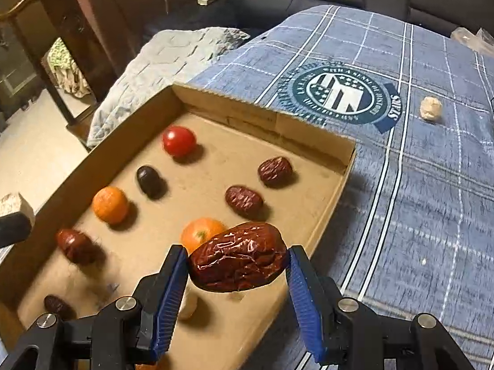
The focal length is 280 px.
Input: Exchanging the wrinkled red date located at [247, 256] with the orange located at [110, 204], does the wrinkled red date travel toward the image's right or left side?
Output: Left.
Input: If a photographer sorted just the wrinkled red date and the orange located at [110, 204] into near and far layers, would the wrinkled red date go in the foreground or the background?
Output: The foreground.
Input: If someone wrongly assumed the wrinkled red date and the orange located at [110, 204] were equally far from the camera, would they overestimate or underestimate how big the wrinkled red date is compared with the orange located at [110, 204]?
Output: Overestimate.
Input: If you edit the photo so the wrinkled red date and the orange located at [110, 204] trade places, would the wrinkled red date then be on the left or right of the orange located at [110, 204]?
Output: Left.
